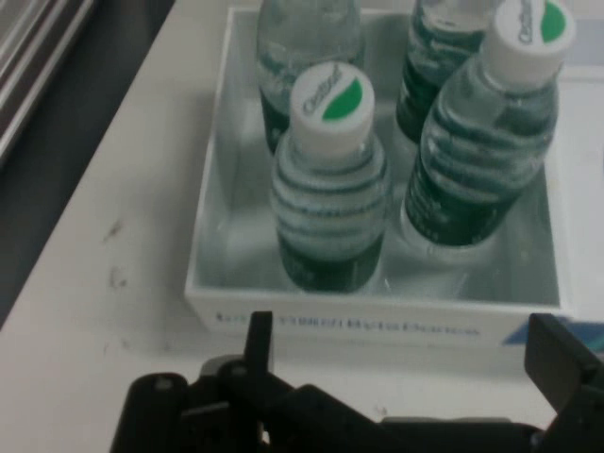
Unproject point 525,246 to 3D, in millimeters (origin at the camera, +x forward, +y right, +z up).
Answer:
(347, 134, -13)

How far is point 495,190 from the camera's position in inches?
11.21

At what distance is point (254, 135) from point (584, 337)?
10.20 inches

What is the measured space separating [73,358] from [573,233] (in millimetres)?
310

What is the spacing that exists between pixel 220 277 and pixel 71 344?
106 millimetres

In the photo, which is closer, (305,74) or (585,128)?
(305,74)

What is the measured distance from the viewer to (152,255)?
1.309 ft

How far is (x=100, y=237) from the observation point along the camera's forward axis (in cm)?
40.6

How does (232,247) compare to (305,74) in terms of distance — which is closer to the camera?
(305,74)

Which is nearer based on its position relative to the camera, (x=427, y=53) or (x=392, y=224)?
(x=427, y=53)

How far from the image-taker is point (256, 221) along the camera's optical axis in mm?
402

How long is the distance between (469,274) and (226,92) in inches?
7.86

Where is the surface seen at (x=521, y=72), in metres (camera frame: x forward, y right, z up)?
(0.228, 0.086, 0.061)

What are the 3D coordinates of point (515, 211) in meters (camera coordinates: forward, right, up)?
(0.366, 0.136, 0.009)

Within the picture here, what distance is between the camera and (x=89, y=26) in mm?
733

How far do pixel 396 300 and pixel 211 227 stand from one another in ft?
0.396

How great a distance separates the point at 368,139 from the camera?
240 millimetres

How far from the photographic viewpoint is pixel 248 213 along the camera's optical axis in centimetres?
40.5

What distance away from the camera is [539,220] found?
0.326m

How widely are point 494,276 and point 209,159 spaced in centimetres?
19.9

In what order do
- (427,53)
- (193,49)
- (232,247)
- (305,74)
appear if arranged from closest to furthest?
(305,74), (427,53), (232,247), (193,49)

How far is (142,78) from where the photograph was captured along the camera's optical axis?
1.524 feet

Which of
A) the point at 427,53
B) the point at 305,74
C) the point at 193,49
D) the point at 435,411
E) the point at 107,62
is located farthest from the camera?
the point at 107,62
